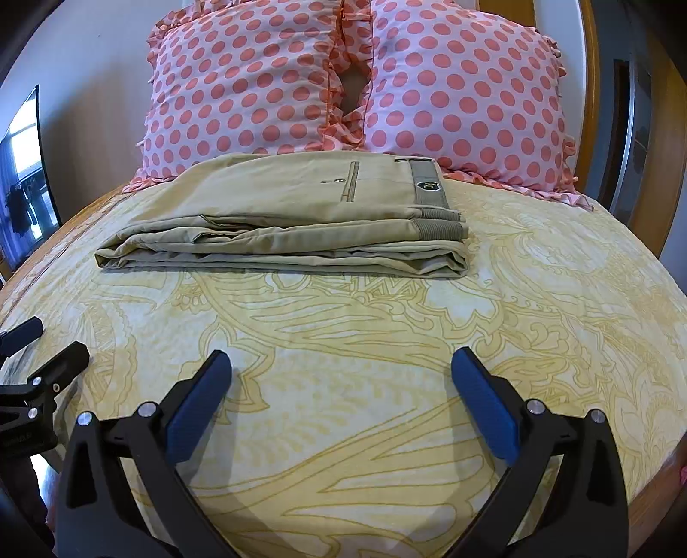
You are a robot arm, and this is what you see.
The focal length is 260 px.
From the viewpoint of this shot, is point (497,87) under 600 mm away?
Yep.

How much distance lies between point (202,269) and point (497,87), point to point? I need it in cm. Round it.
46 cm.

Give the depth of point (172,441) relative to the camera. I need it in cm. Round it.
5 cm.

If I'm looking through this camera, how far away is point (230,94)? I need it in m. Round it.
0.35 m.

